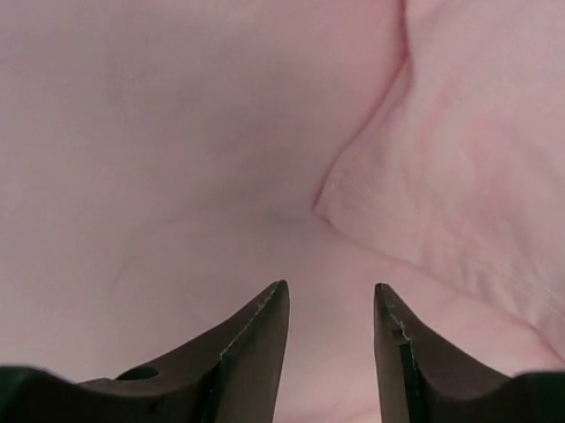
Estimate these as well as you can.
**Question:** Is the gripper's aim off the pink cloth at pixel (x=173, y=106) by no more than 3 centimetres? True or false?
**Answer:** False

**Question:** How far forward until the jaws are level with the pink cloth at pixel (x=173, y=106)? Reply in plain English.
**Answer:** To be level with the pink cloth at pixel (x=173, y=106), the gripper must still advance 7.0 centimetres.

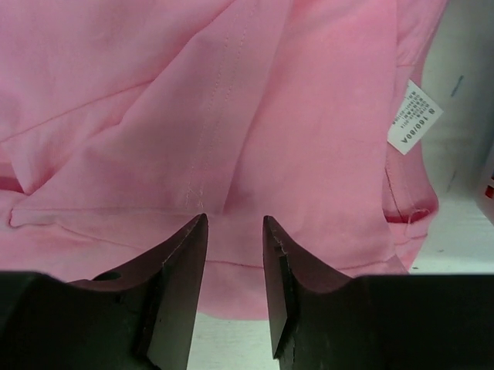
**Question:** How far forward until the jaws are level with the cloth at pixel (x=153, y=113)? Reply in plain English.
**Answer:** To be level with the cloth, the gripper must still advance 3.6 centimetres.

